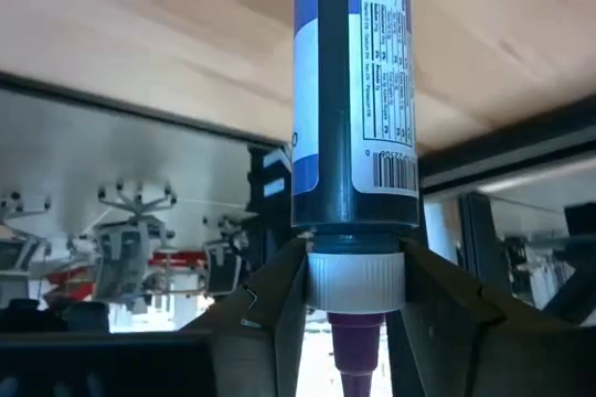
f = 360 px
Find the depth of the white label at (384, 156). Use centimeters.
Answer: 8.5 cm.
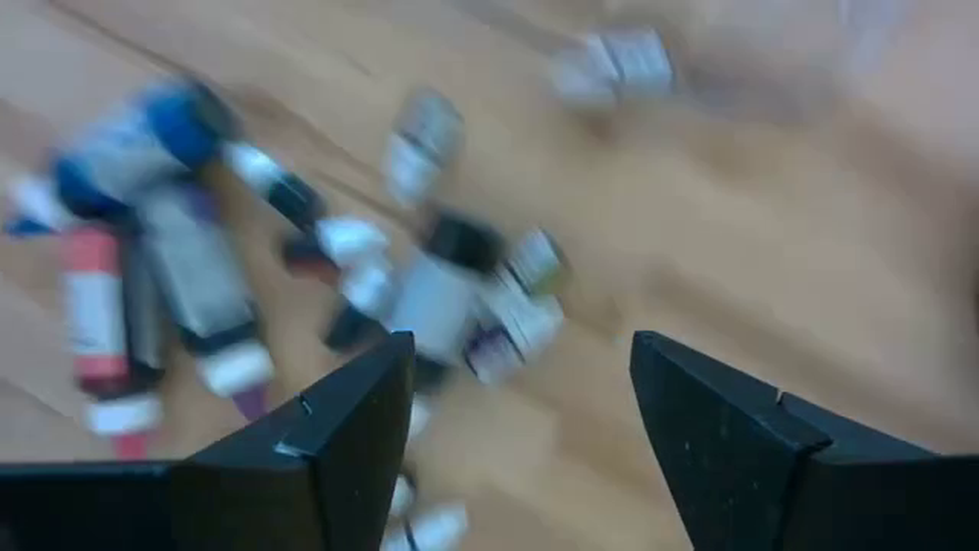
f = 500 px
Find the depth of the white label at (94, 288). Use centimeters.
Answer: 21.8 cm.
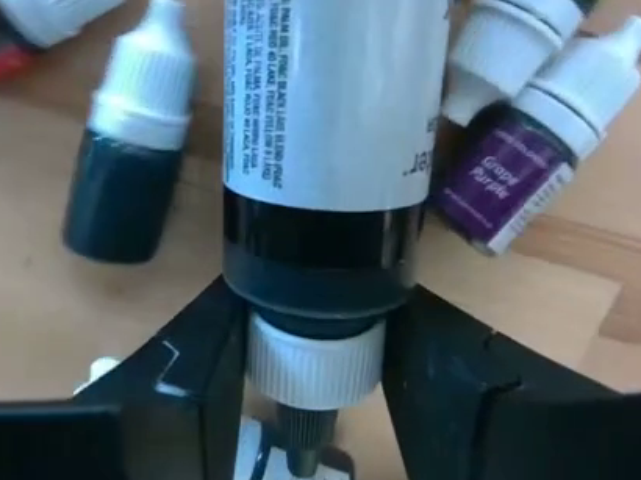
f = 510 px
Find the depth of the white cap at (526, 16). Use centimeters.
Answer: 8.2 cm.
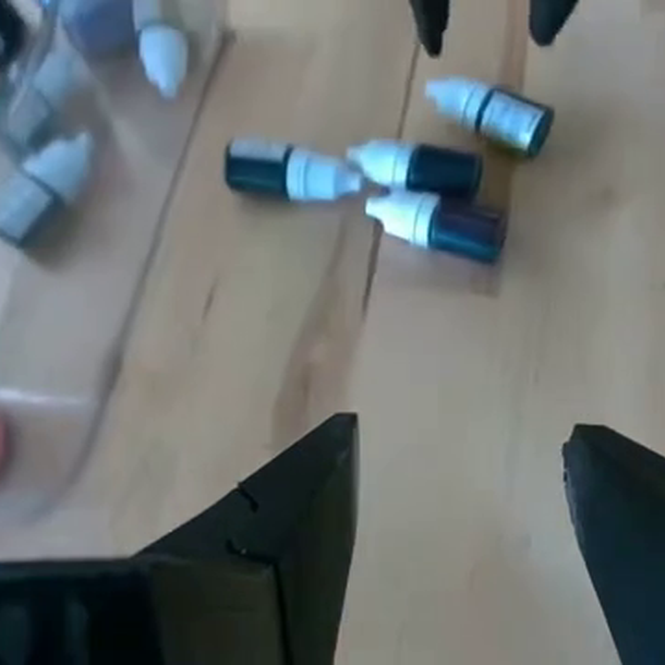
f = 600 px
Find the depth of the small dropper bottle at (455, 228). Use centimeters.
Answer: 19.5 cm.
